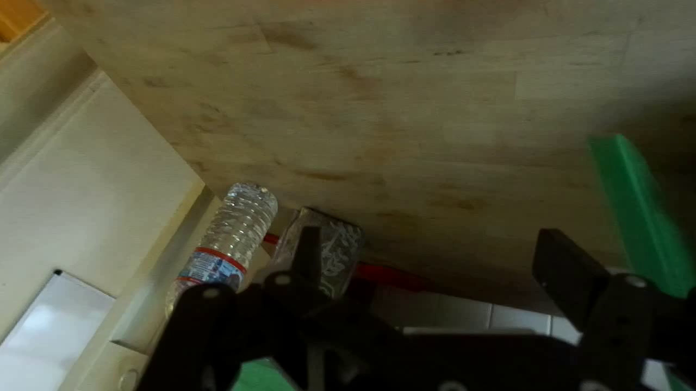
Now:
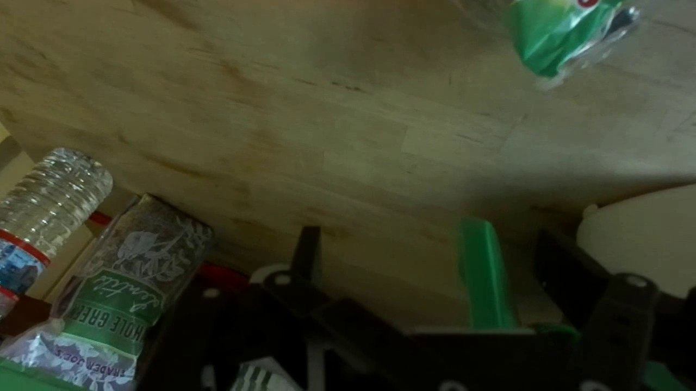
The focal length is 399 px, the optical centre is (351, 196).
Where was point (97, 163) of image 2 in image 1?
[263, 189]
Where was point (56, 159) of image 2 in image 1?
[237, 191]
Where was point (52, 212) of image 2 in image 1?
[241, 231]
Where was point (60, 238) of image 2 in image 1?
[249, 251]
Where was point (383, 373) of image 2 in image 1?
on the gripper
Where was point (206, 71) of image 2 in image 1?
[330, 81]
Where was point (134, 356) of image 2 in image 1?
hidden
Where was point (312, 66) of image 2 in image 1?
[413, 45]
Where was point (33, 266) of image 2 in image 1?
[236, 274]
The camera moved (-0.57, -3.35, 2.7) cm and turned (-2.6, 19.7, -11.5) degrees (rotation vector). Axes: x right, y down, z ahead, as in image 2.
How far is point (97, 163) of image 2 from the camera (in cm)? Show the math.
Match in image 1: (263, 189)
Lens distortion: small
Without the rotation = (263, 189) rotated by (2.6, -19.7, 11.5) degrees = (107, 133)
Disparity in y = 133 - 163 = -30 px
Pixels from centre = 133 - 196 = -63 px
Depth = (focal length * move down - pixels from centre * move ahead) / disparity = (399 * (-3.35) - (-63) * 2.7) / (-30) = (-1336.65 - (-170.1)) / (-30) = -1166.55 / (-30) = 38.9 cm
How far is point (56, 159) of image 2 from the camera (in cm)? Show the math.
Match in image 1: (237, 191)
Lens distortion: small
Without the rotation = (237, 191) rotated by (2.6, -19.7, 11.5) degrees = (71, 128)
Disparity in y = 128 - 159 = -31 px
Pixels from centre = 128 - 196 = -68 px
Depth = (focal length * move down - pixels from centre * move ahead) / disparity = (399 * (-3.35) - (-68) * 2.7) / (-31) = (-1336.65 - (-183.6)) / (-31) = -1153.05 / (-31) = 37.2 cm
